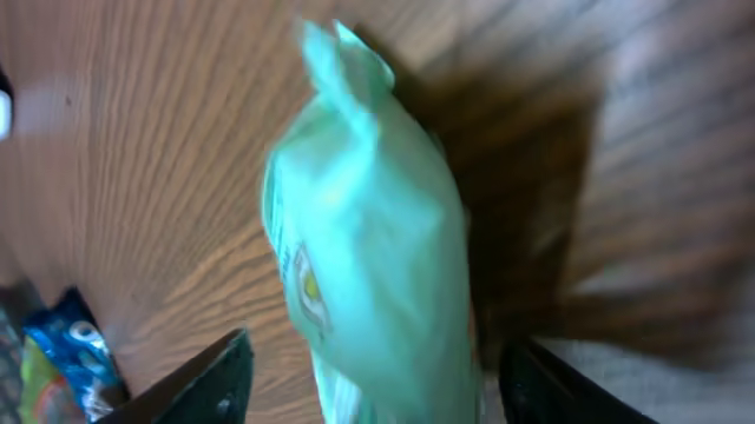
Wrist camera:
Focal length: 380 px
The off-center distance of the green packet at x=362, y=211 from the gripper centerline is 0.2 centimeters left.
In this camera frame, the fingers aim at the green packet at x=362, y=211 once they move up.
